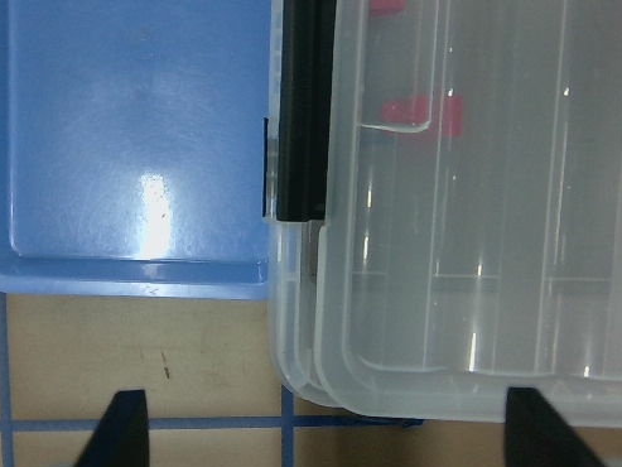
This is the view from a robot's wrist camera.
- Relative to the gripper, where exactly is the latch: left/right, above/below, ahead/behind? Give it in mm. Roughly is fine.
- Relative to the jaws and in their own frame, the latch is 4 millimetres left, 108 millimetres up and 150 millimetres forward.
- Is the red block further left than the gripper is? Reply YES or NO.
- NO
- how far to the tray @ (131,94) from gripper tips in each direction
Give it in mm. Roughly is fine.
- Getting the fingertips onto the tray requires moving 135 millimetres left, 97 millimetres up and 319 millimetres forward.
- Estimate how much forward motion is left before the fingertips draw level with the red block. Give it in mm. Roughly is fine.
- The axial distance from the jaws to the red block is 179 millimetres.
- Homework: in the wrist camera image, how far above or below the gripper axis is the red block? Give it in mm. Roughly is fine.
- Relative to where the jaws point in the wrist view, the red block is 80 millimetres up.
